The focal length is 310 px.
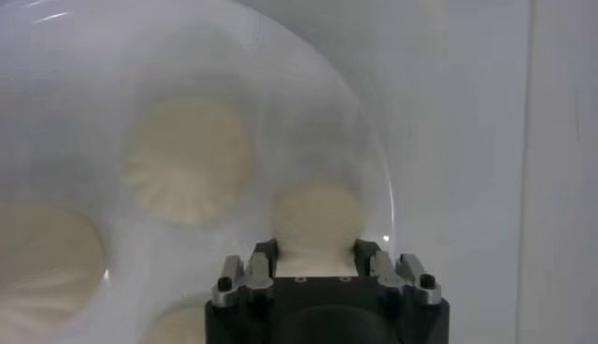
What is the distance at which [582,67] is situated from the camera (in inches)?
13.40

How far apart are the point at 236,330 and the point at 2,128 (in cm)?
17.8

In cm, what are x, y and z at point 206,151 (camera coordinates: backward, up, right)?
(-23.6, 2.0, -7.3)

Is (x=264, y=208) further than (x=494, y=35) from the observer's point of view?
No

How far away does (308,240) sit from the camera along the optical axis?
229 mm

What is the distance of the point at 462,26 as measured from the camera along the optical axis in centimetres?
28.4

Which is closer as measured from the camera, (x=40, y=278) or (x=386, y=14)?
(x=40, y=278)

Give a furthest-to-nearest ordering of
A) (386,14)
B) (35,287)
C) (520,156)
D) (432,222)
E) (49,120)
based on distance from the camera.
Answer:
(520,156) > (432,222) > (386,14) > (35,287) > (49,120)

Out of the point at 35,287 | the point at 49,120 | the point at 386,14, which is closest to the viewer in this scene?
the point at 49,120

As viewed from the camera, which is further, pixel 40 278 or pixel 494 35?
pixel 494 35

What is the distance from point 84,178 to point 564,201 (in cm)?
47.8

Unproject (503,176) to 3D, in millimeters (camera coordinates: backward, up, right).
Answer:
(-315, 2, 209)

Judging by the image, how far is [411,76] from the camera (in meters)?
0.269

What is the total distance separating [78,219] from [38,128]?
0.243 ft

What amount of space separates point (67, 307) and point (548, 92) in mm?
476

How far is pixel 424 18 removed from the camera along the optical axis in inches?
10.59

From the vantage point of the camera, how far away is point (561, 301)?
0.363 m

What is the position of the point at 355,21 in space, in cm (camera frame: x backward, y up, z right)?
(-24.7, 12.6, 4.4)

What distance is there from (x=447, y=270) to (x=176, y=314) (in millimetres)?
247

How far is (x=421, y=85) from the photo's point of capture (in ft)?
0.896

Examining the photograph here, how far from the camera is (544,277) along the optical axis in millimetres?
349

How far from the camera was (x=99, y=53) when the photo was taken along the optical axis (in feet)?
0.595

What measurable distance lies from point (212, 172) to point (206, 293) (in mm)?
95
